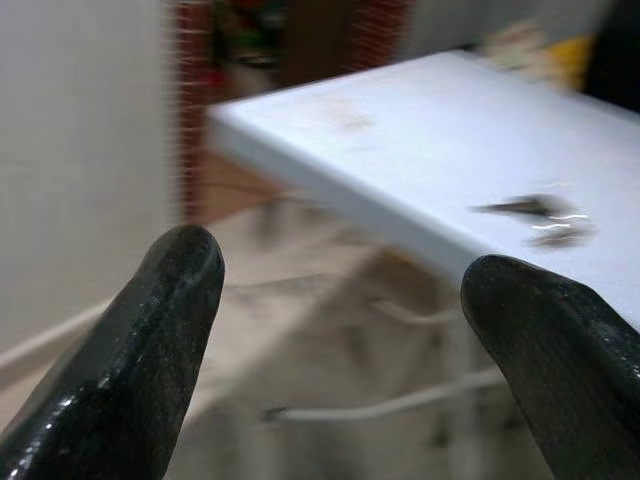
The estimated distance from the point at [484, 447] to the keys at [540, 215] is 76 centimeters.
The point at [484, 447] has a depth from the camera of 91 centimeters.
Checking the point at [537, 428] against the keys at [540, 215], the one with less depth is the point at [537, 428].
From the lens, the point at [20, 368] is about 83 centimeters away.
